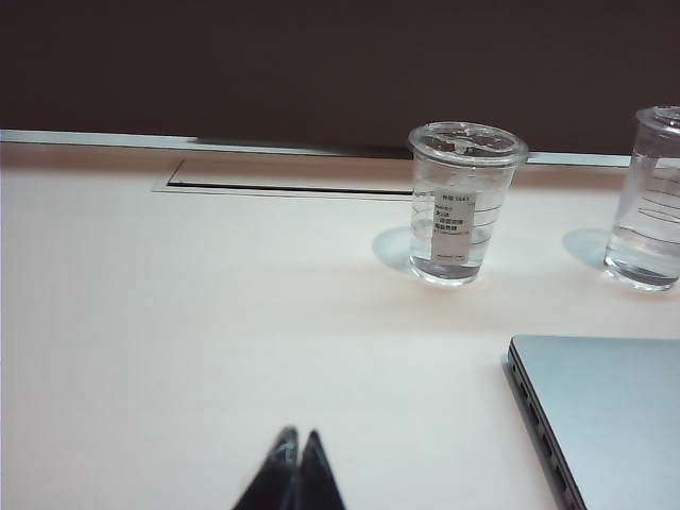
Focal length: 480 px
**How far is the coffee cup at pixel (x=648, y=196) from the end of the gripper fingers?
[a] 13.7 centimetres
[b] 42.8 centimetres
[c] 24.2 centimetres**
b

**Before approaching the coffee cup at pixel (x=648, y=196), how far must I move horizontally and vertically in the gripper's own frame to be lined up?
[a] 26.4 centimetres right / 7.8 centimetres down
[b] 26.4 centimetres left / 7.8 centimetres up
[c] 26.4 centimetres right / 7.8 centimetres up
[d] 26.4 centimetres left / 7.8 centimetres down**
a

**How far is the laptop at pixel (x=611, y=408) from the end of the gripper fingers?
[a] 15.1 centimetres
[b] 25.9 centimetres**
b

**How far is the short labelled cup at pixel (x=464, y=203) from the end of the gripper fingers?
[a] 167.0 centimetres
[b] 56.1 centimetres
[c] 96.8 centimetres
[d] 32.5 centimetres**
d

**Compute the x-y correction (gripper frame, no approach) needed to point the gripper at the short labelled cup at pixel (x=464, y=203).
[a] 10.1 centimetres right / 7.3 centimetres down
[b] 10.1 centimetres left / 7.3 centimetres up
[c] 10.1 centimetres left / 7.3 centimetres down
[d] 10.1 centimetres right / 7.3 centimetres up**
a

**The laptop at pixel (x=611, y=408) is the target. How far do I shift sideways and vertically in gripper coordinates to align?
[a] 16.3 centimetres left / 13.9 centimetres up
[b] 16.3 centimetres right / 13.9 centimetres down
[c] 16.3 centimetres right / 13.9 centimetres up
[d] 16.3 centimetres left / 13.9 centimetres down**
b

